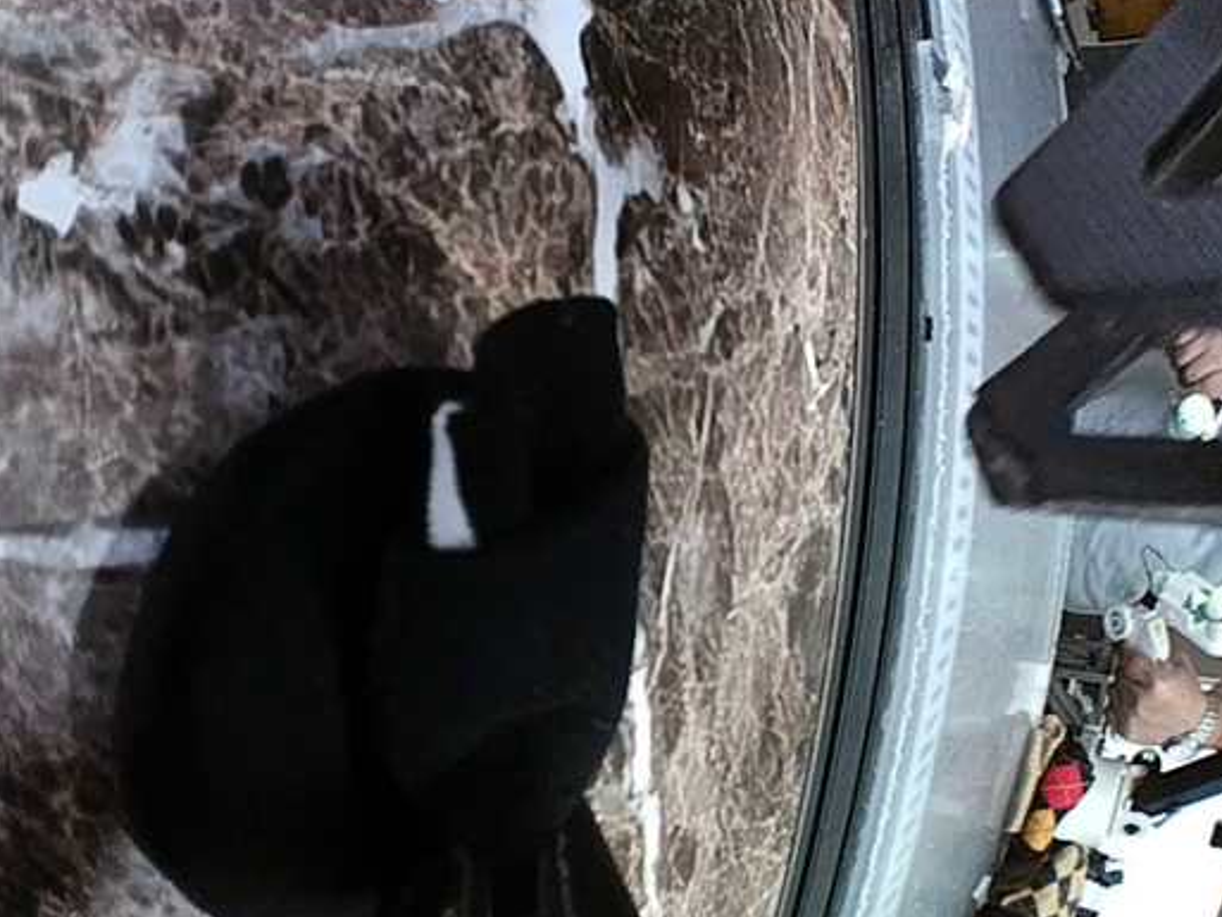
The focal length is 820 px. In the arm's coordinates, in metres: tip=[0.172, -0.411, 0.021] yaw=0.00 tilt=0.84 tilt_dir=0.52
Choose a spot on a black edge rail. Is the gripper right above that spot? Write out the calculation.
Black edge rail: at (887, 3)
Where the gripper would land: (459, 798)
Offset right in the image: about 0.176 m
Offset up in the image: about 0.168 m
Image right, in the arm's axes = (cos(yaw), sin(yaw)) = (cos(0.00), sin(0.00)) = (1.000, 0.000)
Image up, in the arm's axes = (-sin(yaw), cos(yaw)) = (0.000, 1.000)
Move = offset right * image right + offset up * image up = 0.176 * (1.000, 0.000) + 0.168 * (0.000, 1.000) = (0.176, 0.168) m
Target = tip + move = (0.172, -0.411) + (0.176, 0.168) = (0.348, -0.243) m
Length of the move = sqrt(0.176^2 + 0.168^2) = 0.243 m
Lined up (within 0.02 m)? 0.243 >= 0.02, so no
